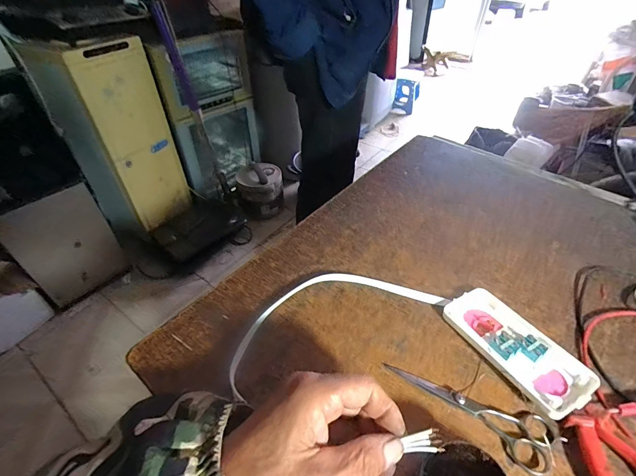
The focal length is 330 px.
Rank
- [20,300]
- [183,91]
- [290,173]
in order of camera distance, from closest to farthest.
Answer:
[20,300], [183,91], [290,173]

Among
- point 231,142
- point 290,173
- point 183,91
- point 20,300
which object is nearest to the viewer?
point 20,300

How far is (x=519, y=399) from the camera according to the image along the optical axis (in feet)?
0.969

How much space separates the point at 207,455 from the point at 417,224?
1.177 feet

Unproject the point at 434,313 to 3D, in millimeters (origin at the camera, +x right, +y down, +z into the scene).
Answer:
(123, 80, 354)

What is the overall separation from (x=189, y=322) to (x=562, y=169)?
2059 mm

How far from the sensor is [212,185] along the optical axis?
149.8 cm

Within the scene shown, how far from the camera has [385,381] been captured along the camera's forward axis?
11.96 inches

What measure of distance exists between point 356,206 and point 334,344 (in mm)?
214

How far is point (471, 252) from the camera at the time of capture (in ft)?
1.385

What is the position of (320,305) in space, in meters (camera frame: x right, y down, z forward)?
(0.003, 0.073, 0.359)

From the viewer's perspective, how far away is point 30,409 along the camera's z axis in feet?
3.798

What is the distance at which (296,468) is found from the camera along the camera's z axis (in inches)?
7.59

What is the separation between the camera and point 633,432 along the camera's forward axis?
277 mm

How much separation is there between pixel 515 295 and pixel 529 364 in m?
0.093

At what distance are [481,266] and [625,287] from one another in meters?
0.157

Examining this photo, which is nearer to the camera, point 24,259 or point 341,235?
point 341,235

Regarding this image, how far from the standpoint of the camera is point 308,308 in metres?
0.356

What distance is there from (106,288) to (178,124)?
683mm

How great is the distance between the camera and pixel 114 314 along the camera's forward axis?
3.825 ft

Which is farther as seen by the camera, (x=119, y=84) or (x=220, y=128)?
(x=220, y=128)

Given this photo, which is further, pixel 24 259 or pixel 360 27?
pixel 24 259

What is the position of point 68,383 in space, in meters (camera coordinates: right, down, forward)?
(-0.863, 0.504, 1.152)
